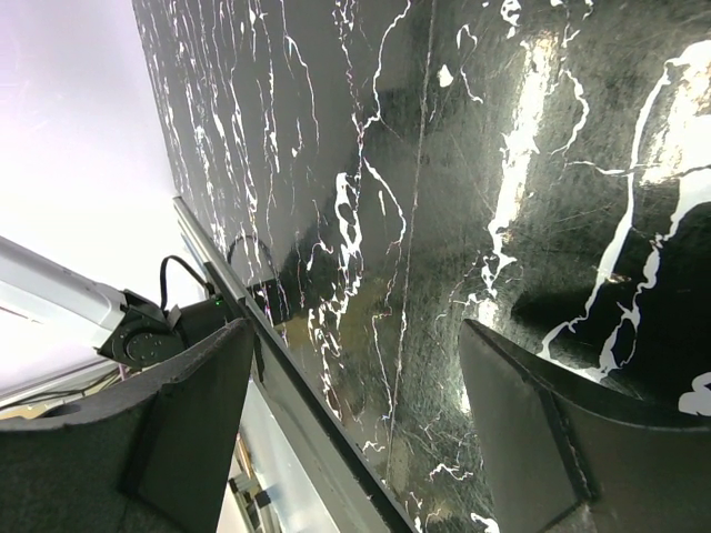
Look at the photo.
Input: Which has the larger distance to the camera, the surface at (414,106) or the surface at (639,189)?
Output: surface at (414,106)
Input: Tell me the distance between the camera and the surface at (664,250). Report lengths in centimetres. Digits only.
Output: 9.8
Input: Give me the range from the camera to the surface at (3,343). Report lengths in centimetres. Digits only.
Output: 73.2
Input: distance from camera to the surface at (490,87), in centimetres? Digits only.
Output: 12.6
